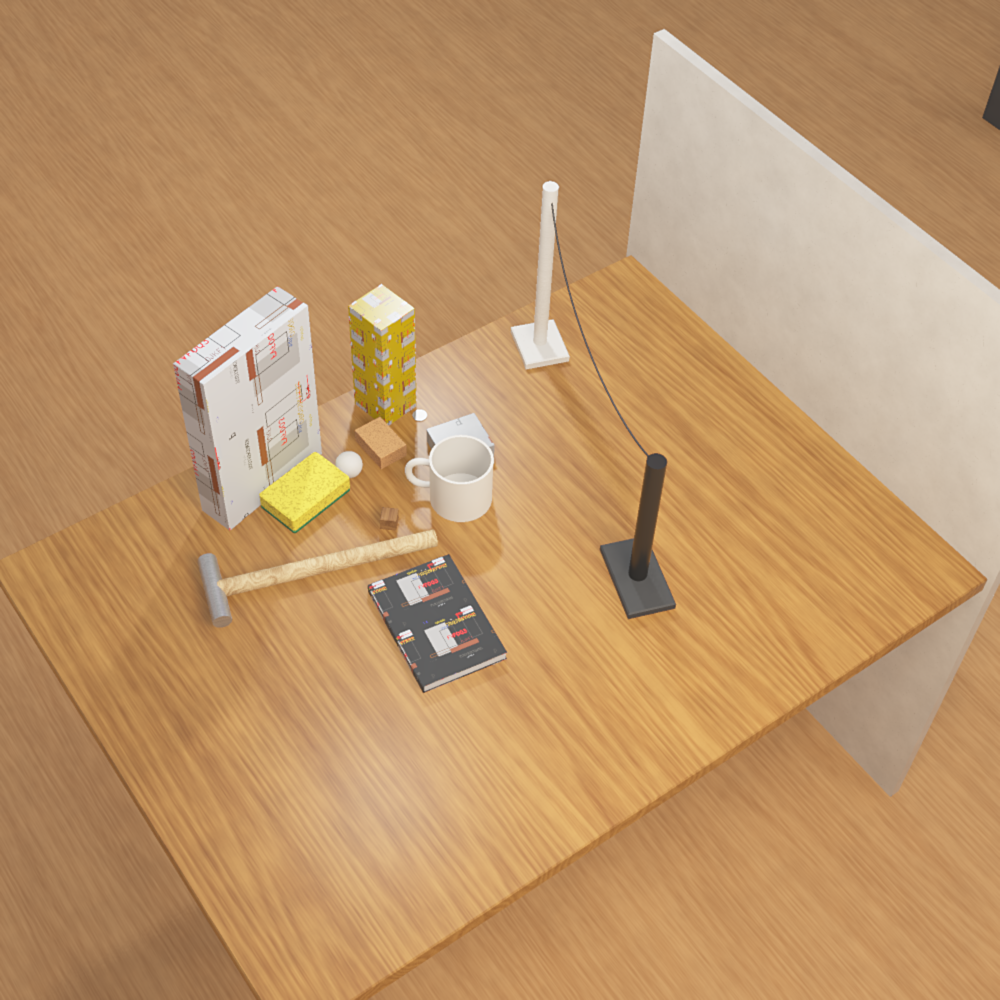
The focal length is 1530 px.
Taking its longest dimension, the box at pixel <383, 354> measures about 0.21 meters.
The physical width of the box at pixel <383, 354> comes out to 0.10 meters.
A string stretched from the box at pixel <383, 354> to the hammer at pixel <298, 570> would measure 0.34 meters.
